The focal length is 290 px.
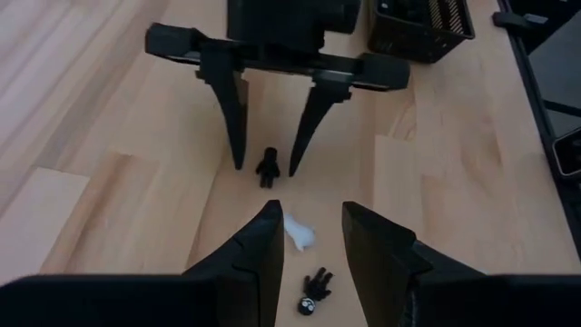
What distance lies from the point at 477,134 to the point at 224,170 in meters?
0.270

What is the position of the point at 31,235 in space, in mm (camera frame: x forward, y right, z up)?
(207, -186, -49)

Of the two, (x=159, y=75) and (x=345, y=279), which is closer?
(x=345, y=279)

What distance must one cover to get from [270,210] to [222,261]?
0.035 meters

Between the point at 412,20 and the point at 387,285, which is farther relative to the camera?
the point at 412,20

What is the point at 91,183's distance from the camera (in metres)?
0.230

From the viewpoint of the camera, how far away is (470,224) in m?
0.263

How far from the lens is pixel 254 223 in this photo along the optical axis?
0.085 m

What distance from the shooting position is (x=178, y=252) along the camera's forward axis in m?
0.216

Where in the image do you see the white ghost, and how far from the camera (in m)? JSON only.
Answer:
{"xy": [299, 231], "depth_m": 0.233}

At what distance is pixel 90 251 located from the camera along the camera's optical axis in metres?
0.208

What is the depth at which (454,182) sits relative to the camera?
0.928 feet

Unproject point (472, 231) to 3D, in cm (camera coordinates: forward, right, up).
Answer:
(26.1, 16.1, -5.8)

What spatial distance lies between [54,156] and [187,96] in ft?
0.391

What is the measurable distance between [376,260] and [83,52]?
342 millimetres

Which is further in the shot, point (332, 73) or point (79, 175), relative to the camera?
point (79, 175)

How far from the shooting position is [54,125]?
24.8cm

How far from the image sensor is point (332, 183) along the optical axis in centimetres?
26.3
